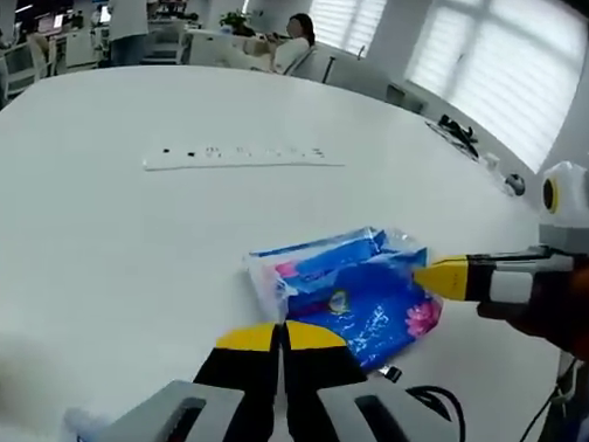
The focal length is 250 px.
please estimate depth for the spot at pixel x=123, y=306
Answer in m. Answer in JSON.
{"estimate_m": 0.133}
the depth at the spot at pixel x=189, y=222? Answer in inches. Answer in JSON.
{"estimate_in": 8.1}
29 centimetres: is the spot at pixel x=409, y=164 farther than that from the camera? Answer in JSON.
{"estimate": true}
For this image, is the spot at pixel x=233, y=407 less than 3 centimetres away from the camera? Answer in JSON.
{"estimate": false}
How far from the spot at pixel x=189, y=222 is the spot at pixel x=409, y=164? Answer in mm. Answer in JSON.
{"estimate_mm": 478}
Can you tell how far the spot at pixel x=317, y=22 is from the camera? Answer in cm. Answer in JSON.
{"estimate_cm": 323.0}
